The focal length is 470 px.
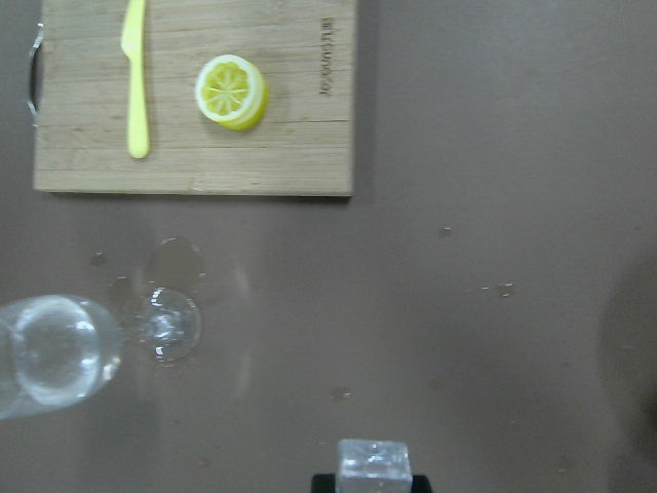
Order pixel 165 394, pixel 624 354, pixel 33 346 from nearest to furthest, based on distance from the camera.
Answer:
pixel 33 346 < pixel 624 354 < pixel 165 394

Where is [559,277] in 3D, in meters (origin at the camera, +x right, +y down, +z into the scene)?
(0.186, 0.027, 0.383)

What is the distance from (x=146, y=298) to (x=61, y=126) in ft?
0.642

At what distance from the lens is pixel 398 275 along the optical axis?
1.354 feet

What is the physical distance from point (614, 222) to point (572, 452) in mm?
186

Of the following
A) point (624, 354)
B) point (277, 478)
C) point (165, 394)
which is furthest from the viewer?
point (165, 394)

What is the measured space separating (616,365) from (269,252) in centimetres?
30.3

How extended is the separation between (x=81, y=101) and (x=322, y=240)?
284mm

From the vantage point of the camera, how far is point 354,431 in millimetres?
417

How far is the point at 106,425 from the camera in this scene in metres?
0.476

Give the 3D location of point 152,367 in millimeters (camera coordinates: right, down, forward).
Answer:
(-174, 120, 466)

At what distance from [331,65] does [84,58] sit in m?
0.257

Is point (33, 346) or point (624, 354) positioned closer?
point (33, 346)

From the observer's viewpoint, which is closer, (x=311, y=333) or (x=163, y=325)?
(x=311, y=333)

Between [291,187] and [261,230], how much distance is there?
53mm

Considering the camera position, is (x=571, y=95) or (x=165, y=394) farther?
(x=165, y=394)

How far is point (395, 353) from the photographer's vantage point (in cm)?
41.1

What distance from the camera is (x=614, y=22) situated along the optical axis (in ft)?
1.245

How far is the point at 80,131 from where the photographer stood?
1.559ft

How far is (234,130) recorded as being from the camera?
0.436 m

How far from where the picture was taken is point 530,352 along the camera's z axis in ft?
1.269

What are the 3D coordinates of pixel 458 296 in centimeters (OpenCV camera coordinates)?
(10.9, 4.3, 40.1)

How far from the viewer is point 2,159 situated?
0.517 meters
